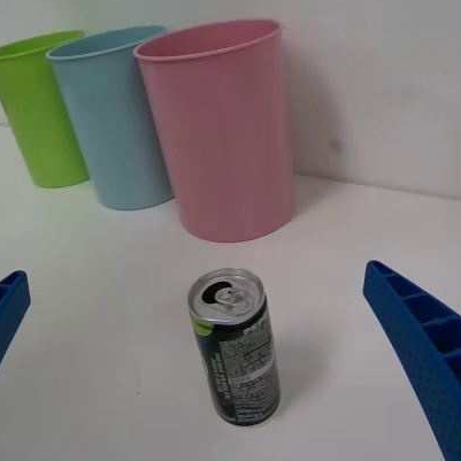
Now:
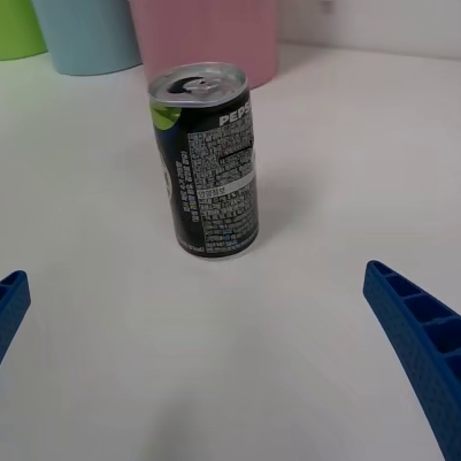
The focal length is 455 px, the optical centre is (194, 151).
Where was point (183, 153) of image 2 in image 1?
[216, 353]
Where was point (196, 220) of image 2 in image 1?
[228, 398]
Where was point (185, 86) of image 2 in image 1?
[216, 297]
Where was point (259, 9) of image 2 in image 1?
[275, 168]
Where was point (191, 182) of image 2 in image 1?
[223, 373]
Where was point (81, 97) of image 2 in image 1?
[123, 235]
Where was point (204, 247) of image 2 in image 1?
[235, 418]
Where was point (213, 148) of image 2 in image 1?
[239, 349]
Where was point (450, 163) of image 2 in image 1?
hidden
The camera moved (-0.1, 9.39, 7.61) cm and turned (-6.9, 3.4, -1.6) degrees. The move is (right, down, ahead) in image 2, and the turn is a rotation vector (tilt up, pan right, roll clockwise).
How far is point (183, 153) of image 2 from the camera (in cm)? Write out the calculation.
Match in image 1: (216, 353)
Lens distortion: small
Without the rotation = (216, 353) rotated by (6.9, -3.4, 1.6) degrees = (184, 290)
Shift in y = 290 - 153 = 137 px
Pixels from centre = 290 - 151 = 139 px
Depth = (focal length * move down - pixels from centre * move ahead) / shift = (455 * 9.39 - 139 * 7.61) / 137 = (4272.45 - 1057.79) / 137 = 3214.66 / 137 = 23.5 cm
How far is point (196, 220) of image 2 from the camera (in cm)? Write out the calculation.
Match in image 1: (228, 398)
Lens distortion: small
Without the rotation = (228, 398) rotated by (6.9, -3.4, 1.6) degrees = (194, 331)
Shift in y = 331 - 220 = 111 px
Pixels from centre = 331 - 151 = 180 px
Depth = (focal length * move down - pixels from centre * move ahead) / shift = (455 * 9.39 - 180 * 7.61) / 111 = (4272.45 - 1369.8) / 111 = 2902.65 / 111 = 26.2 cm
